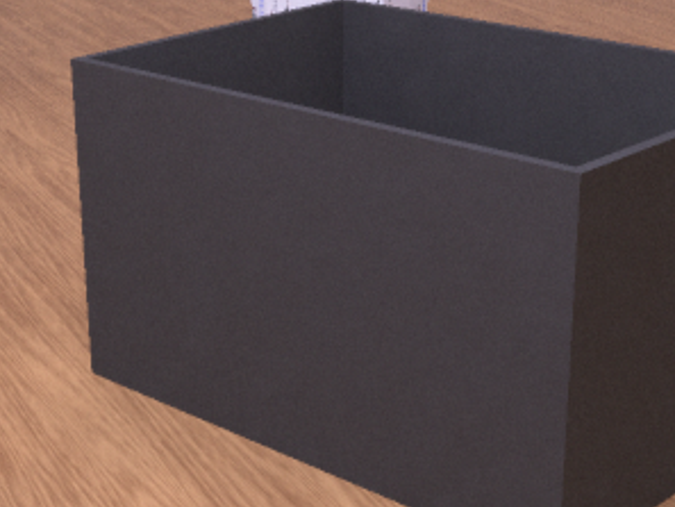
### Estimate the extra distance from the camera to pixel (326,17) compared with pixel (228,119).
Roughly 191 mm

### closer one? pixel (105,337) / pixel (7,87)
Pixel (105,337)

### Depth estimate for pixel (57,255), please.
Roughly 1025 mm

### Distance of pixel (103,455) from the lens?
Roughly 757 mm

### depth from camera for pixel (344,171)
Roughly 684 mm

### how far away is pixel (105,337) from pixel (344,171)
Roughly 209 mm

